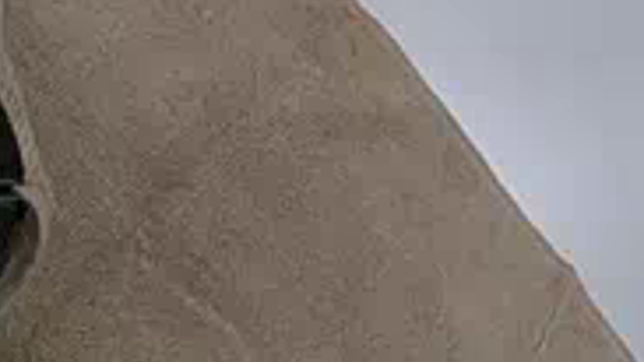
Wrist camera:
Range to point 441,177? 0.392 m
Between point 100,43 and point 420,5, how much farther out is the latter? 0.119 m
Where along the depth axis is point 476,226, counting from the camera? 0.400 m
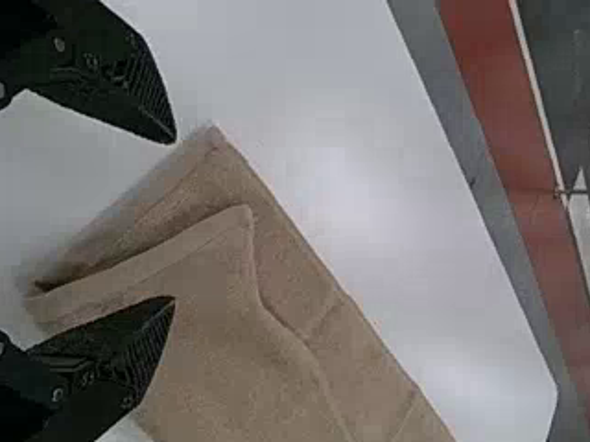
Range to point 67,273? 0.244 m
Between point 437,212 and point 550,26, how much farther out is the latter? 2.461 m
Where along the depth axis is point 37,115, counting from the camera? 0.231 m
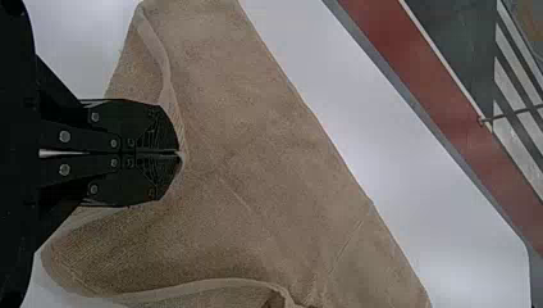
Range to point 92,44? 0.264 m
Between point 238,223 and point 511,166, how much farther out is the latter? 3.143 m
Where along the depth axis is point 516,239, counting from the camera? 0.752 m
